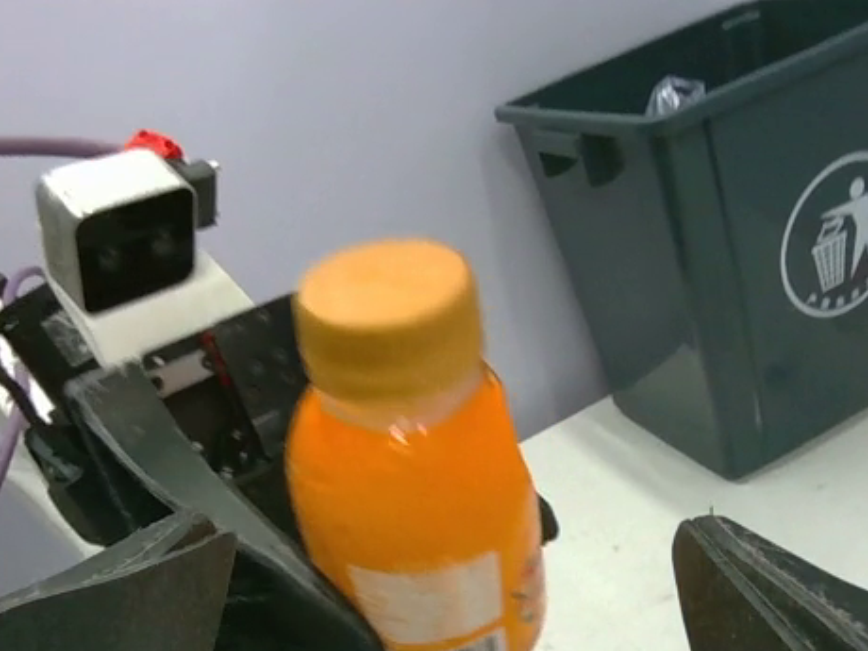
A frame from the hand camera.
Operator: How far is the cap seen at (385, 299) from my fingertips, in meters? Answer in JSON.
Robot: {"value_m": 0.050}
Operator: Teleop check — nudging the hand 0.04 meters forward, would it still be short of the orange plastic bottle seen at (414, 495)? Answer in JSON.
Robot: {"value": false}
